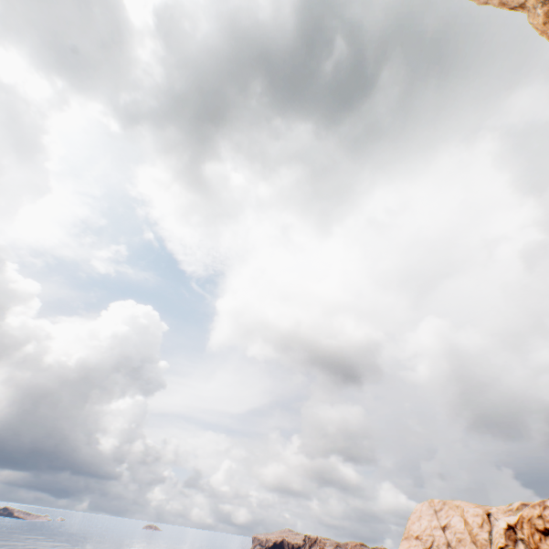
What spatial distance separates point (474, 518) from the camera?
65.9 m

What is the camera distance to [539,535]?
4491 centimetres

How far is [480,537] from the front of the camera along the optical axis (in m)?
62.8

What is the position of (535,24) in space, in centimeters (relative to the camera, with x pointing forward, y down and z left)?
(1520, -1326, -1396)

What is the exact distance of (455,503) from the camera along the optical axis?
243ft

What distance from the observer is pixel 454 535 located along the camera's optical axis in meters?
68.4

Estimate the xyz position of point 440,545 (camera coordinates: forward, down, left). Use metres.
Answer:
(69.10, 65.02, -40.38)

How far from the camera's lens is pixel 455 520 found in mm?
70883

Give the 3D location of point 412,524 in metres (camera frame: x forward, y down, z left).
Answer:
(76.80, 66.51, -37.25)

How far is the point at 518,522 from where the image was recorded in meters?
48.0

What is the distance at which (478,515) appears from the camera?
215 feet

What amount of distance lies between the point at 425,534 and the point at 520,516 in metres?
36.1

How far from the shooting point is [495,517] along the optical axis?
63.0 m
